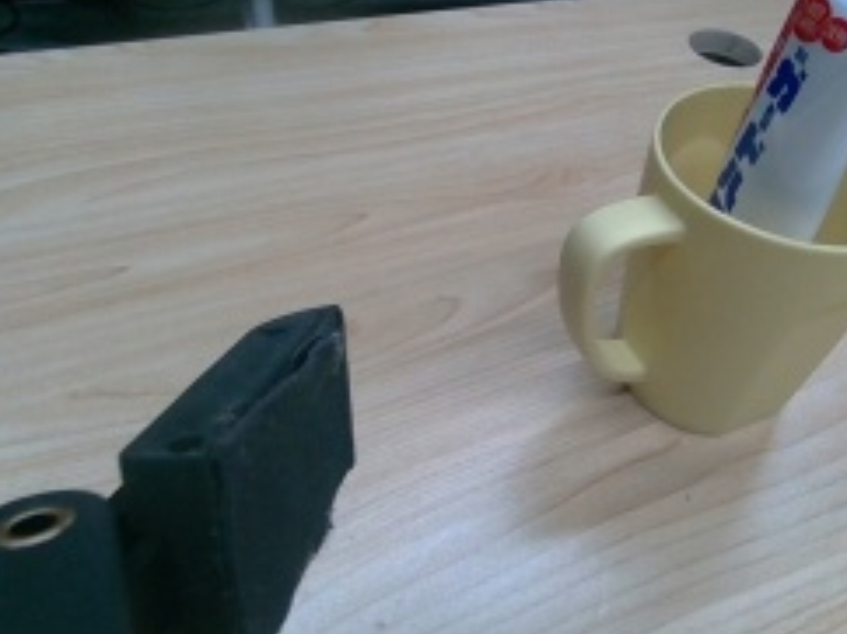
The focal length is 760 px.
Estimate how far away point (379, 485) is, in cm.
25.2
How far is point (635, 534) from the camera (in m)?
0.253
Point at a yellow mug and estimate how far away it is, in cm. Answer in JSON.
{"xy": [743, 299], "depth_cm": 22.4}
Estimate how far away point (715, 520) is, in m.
0.261
